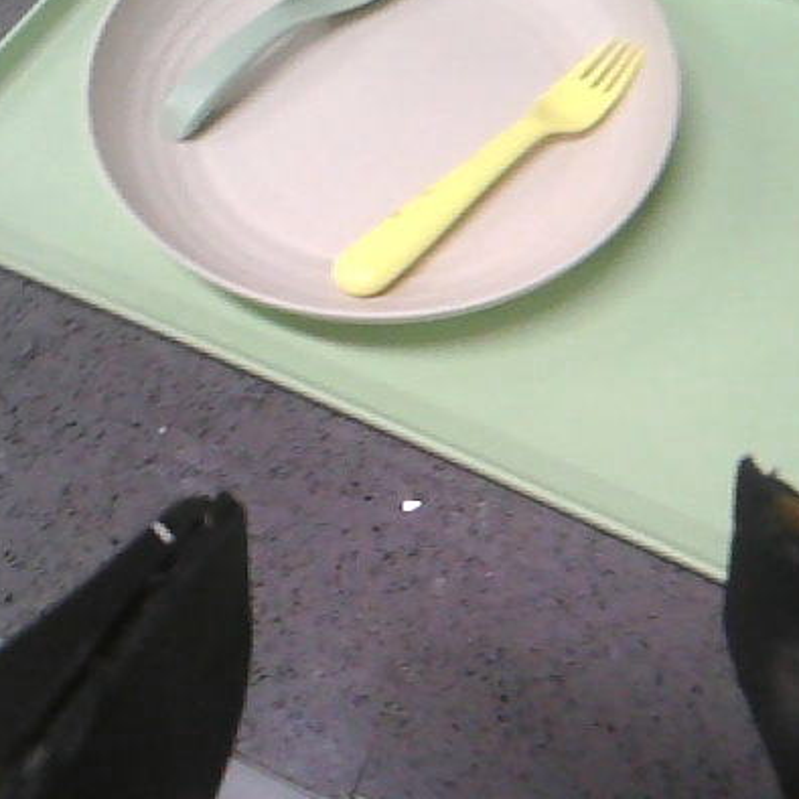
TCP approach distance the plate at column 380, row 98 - 0.315 meters
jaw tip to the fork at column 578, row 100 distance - 0.308 meters
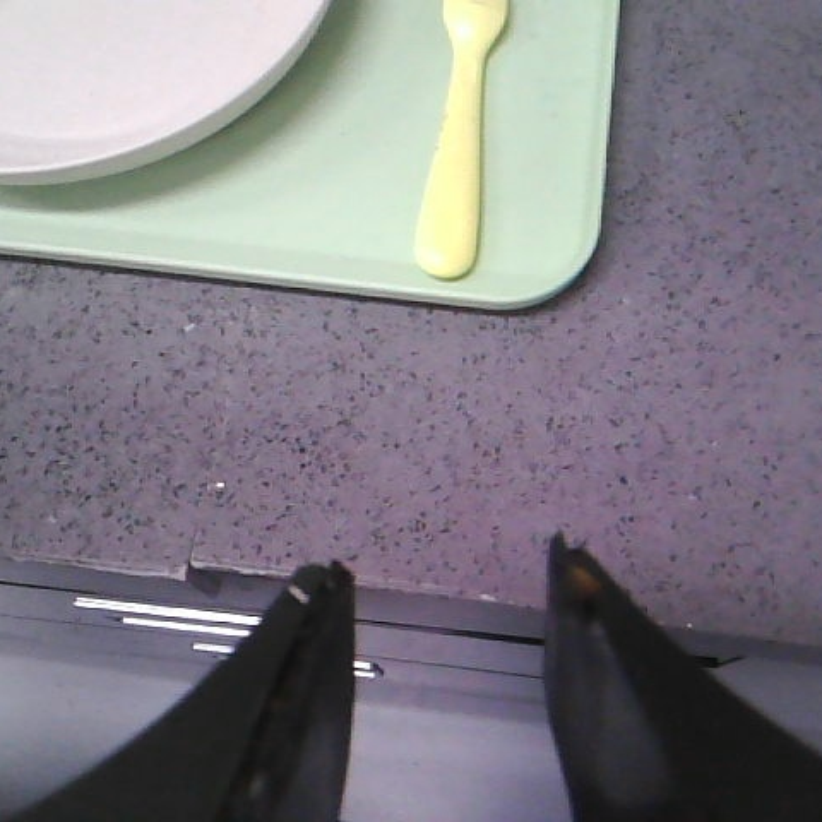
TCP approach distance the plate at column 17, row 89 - 0.267 meters
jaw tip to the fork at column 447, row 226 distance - 0.209 meters
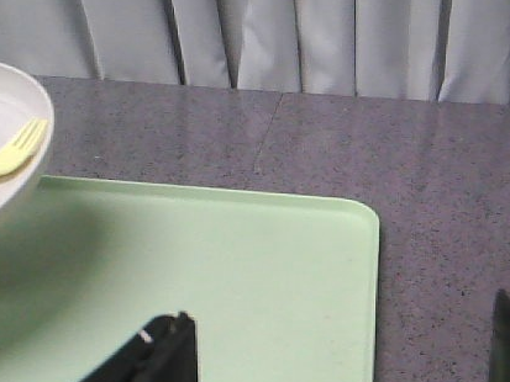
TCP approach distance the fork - 0.299 meters
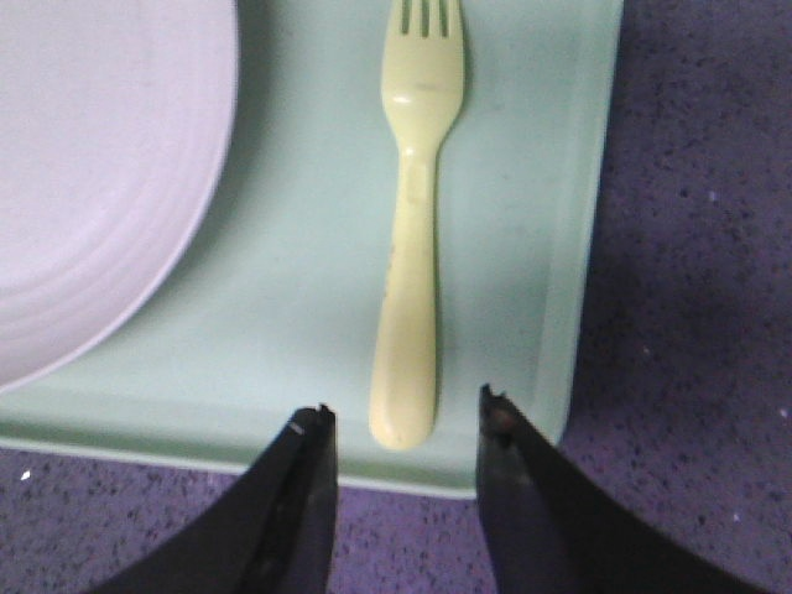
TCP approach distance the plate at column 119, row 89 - 0.117 meters
